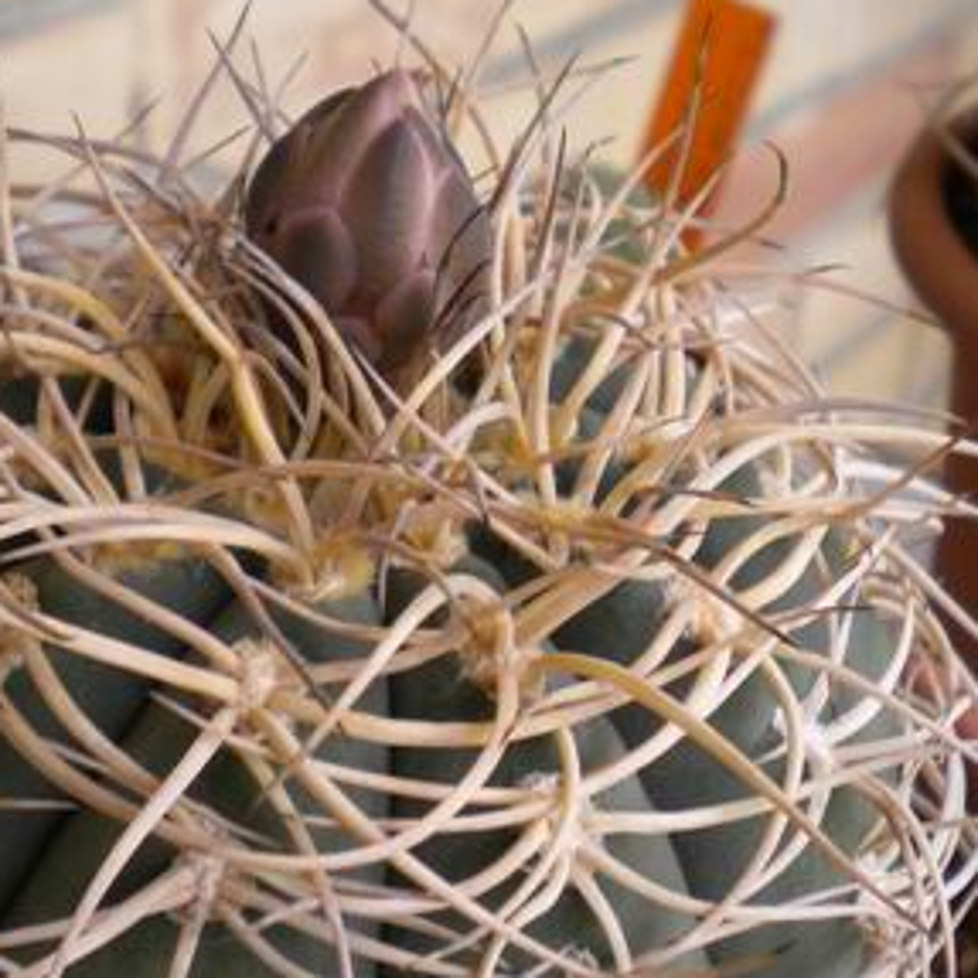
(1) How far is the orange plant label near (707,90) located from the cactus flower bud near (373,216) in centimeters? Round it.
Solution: about 17 centimeters
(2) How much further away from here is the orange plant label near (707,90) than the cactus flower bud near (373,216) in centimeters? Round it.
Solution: about 16 centimeters
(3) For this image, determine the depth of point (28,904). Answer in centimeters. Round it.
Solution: about 39 centimeters
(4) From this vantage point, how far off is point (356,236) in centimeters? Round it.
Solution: about 40 centimeters
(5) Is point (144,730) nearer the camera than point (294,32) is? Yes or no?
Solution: yes
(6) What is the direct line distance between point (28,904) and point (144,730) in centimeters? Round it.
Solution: about 2 centimeters
